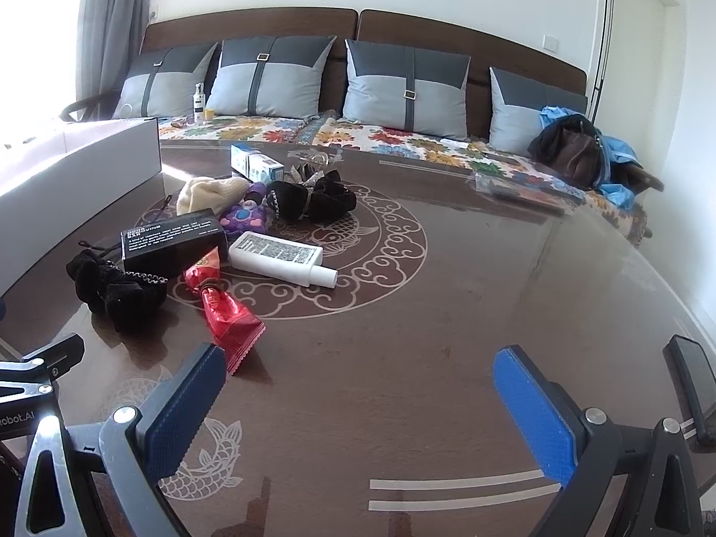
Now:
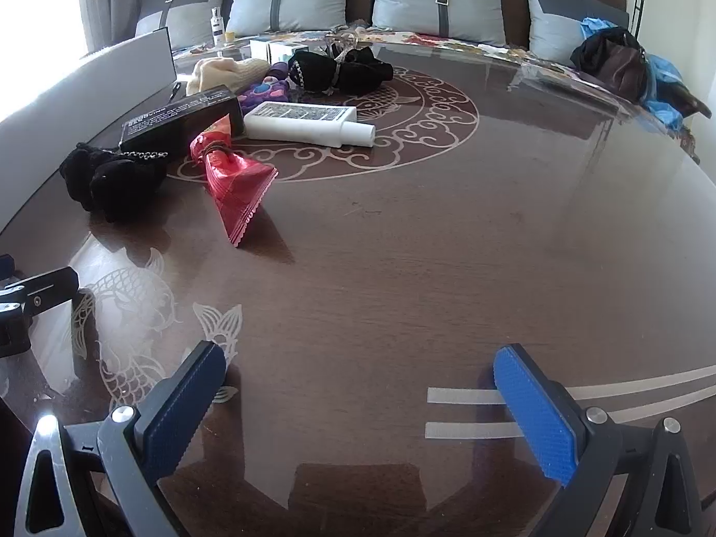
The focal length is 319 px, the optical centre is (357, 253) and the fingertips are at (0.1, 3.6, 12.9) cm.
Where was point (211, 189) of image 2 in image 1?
[210, 327]
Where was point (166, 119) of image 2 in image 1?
[163, 242]
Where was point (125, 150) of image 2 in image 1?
[129, 268]
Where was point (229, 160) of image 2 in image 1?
[222, 299]
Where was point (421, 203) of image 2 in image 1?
[369, 344]
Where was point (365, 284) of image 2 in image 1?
[326, 410]
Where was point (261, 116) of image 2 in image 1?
[243, 250]
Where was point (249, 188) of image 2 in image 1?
[242, 333]
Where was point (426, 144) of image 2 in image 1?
[378, 284]
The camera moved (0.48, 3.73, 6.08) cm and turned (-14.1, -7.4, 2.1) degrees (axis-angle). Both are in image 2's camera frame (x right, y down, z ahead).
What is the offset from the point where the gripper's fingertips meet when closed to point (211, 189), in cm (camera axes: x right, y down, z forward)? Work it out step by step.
Match in image 1: (210, 327)
Lens distortion: too large to triangulate
Estimated depth ≈ 15.5 cm
Right of the camera ≈ -7.8 cm
Down from the camera ≈ -3.5 cm
From the fingertips = (right, down, depth) - fingertips = (-7.8, -3.5, 15.5) - (0.1, 3.6, 12.9) = (-7.9, -7.1, 2.6) cm
Would closing now pinch that exact spot? no
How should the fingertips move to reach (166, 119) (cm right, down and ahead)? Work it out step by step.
Match in image 1: (163, 242)
Lens distortion: too large to triangulate
Estimated depth ≈ 19.9 cm
Right of the camera ≈ -14.8 cm
Down from the camera ≈ -10.5 cm
From the fingertips = (right, down, depth) - fingertips = (-14.8, -10.5, 19.9) - (0.1, 3.6, 12.9) = (-14.9, -14.1, 7.0) cm
Would closing now pinch that exact spot? no
